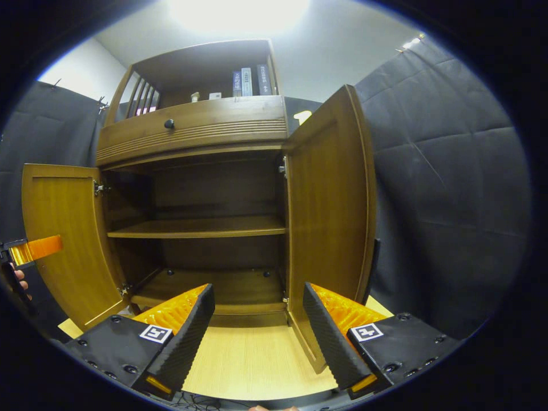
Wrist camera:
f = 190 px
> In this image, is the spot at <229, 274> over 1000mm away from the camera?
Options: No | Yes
No
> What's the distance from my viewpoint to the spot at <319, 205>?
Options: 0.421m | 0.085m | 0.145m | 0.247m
0.247m
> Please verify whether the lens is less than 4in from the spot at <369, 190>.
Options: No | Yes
No
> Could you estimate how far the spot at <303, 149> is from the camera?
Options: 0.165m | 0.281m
0.281m
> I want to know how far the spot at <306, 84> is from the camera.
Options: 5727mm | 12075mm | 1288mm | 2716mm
1288mm
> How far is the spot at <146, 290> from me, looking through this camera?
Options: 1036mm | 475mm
475mm
